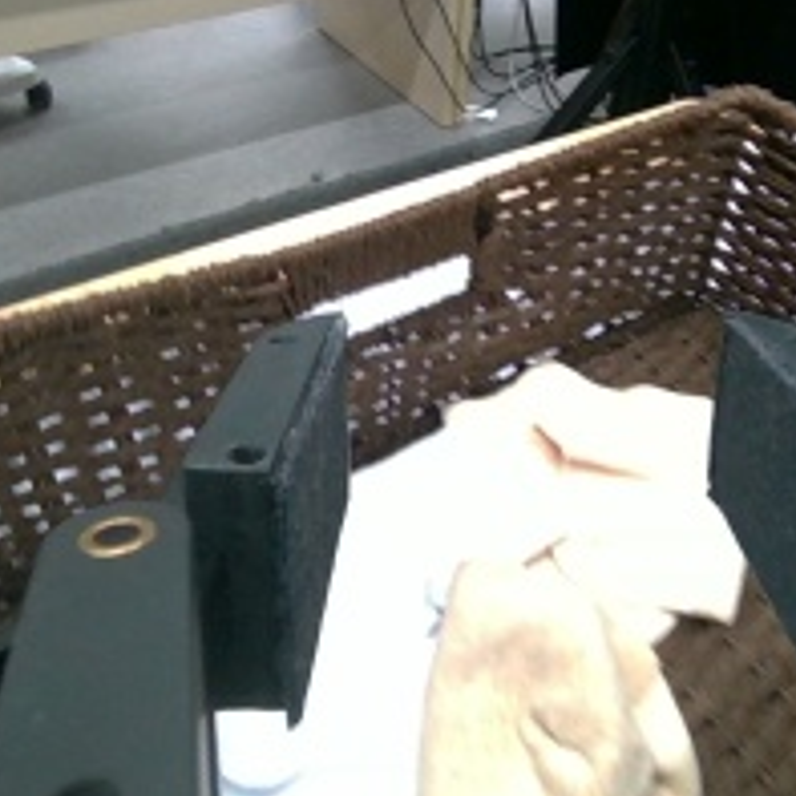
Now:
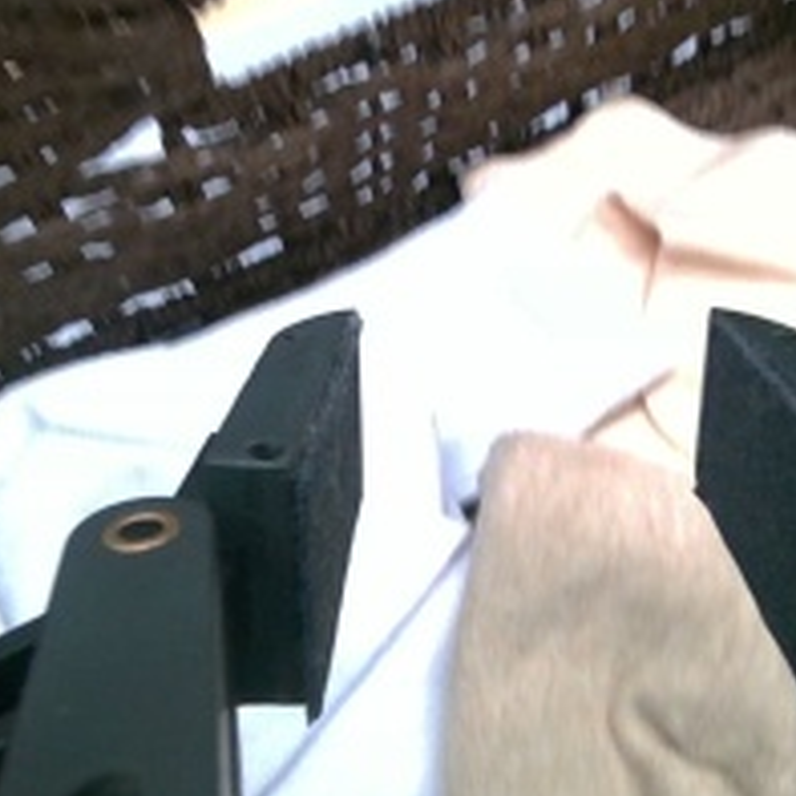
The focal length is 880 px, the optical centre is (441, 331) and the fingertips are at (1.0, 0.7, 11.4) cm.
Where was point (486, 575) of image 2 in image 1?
[447, 636]
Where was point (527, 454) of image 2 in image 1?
[474, 568]
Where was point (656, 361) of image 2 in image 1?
[558, 527]
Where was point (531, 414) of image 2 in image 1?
[477, 550]
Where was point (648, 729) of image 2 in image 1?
[537, 727]
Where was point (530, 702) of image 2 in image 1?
[470, 711]
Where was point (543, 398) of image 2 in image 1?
[485, 543]
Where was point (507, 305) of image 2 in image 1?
[467, 490]
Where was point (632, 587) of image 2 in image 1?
[529, 644]
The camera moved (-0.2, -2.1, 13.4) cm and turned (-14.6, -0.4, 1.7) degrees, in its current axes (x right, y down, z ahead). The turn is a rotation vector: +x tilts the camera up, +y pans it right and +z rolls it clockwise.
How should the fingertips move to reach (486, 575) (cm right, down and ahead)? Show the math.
Match in image 1: (447, 636)
Lens distortion: small
Corrected for the turn = (447, 636) rotated by (14.6, 0.4, -1.7) degrees = (458, 400)
Parallax in y = 400 - 575 = -175 px
Pixels from centre = 400 - 331 = 69 px
Depth = (focal length * move down - pixels from centre * move ahead) / parallax = (880 * (-2.1) - 69 * 13.4) / (-175) = (-1848 - 924.6) / (-175) = -2772.6 / (-175) = 15.8 cm
Right of the camera = (x - centre x) * depth / focal length = (486 - 441) * 15.8 / 880 = 0.8 cm
Down from the camera = (y - centre y) * depth / focal length = (575 - 331) * 15.8 / 880 = 4.4 cm
From the fingertips = (right, down, depth) - fingertips = (0.8, 4.4, 15.8) - (1.0, 0.7, 11.4) = (-0.2, 3.7, 4.4) cm
Between the fingers? no
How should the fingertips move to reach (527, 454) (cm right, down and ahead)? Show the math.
Match in image 1: (474, 568)
Lens distortion: small
Corrected for the turn = (474, 568) rotated by (14.6, 0.4, -1.7) degrees = (482, 337)
Parallax in y = 337 - 454 = -117 px
Pixels from centre = 337 - 331 = 6 px
Depth = (focal length * move down - pixels from centre * move ahead) / parallax = (880 * (-2.1) - 6 * 13.4) / (-117) = (-1848 - 80.4) / (-117) = -1928.4 / (-117) = 16.5 cm
Right of the camera = (x - centre x) * depth / focal length = (527 - 441) * 16.5 / 880 = 1.6 cm
Down from the camera = (y - centre y) * depth / focal length = (454 - 331) * 16.5 / 880 = 2.3 cm
From the fingertips = (right, down, depth) - fingertips = (1.6, 2.3, 16.5) - (1.0, 0.7, 11.4) = (0.6, 1.6, 5.1) cm
Between the fingers? no
